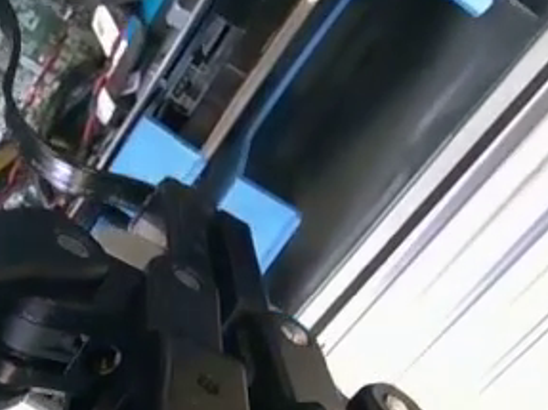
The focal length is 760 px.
[request] 100 millimeters — is point [132, 52] closer than that to the camera?
[reply] No.
[request] 400 millimeters — is point [466, 134] closer than that to the camera?
[reply] Yes.
[request] 400 millimeters — is point [170, 134] closer than that to the camera?
[reply] Yes.
[request] 100 millimeters — is point [201, 409] closer than that to the camera?
[reply] Yes.
[request] 700 millimeters — is point [508, 237] closer than that to the camera?
[reply] Yes.
[request] 50 millimeters — is point [33, 241] closer than that to the camera?
[reply] No.
